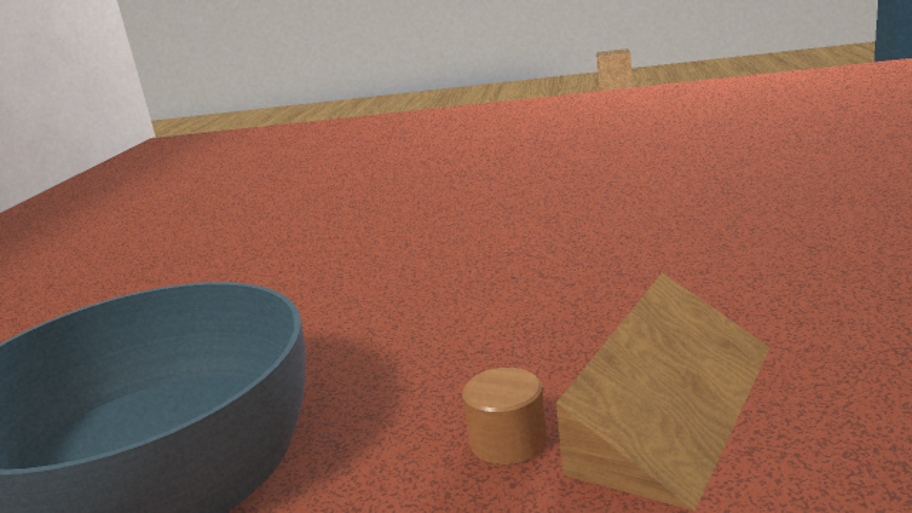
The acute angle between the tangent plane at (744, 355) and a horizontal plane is 33°.
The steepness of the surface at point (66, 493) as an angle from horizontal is 84°.
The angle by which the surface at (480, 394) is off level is 0°.
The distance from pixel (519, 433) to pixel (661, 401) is 2 inches.
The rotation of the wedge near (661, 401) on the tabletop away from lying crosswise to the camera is 58°.
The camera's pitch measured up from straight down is 68°.
